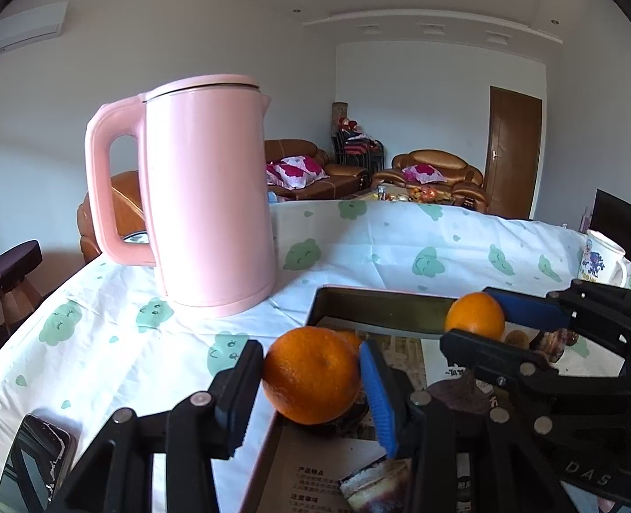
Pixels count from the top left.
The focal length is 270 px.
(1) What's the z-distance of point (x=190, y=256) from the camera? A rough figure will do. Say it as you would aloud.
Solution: twenty-four centimetres
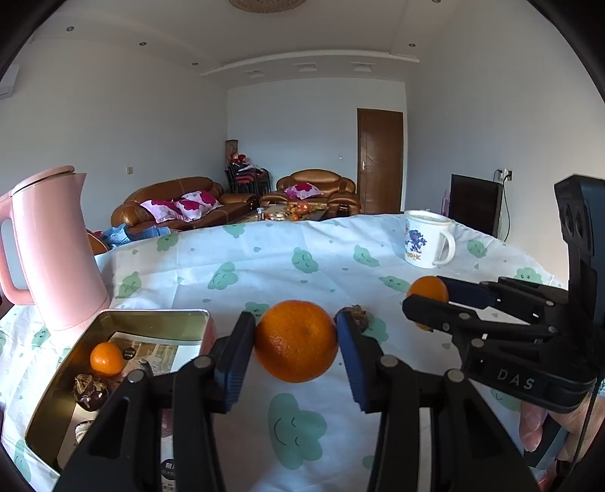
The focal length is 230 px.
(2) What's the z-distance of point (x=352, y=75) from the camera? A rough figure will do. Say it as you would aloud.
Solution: three hundred twenty-two centimetres
